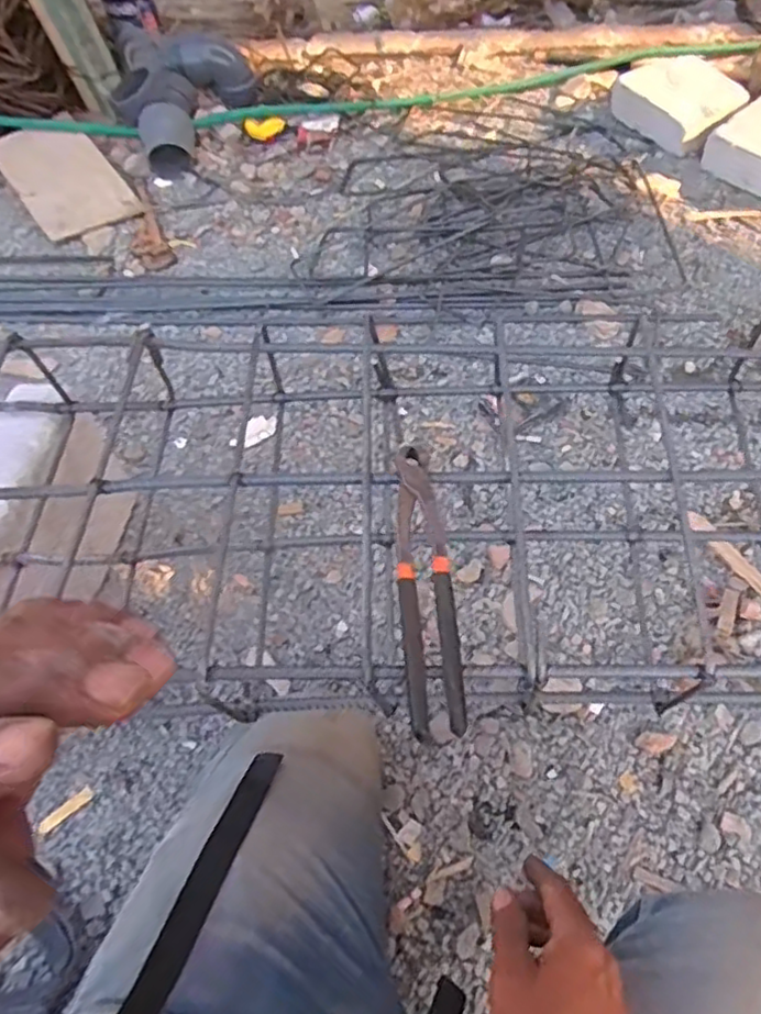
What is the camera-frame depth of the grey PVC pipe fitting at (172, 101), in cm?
131.5
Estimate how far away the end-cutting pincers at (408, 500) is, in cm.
53.0
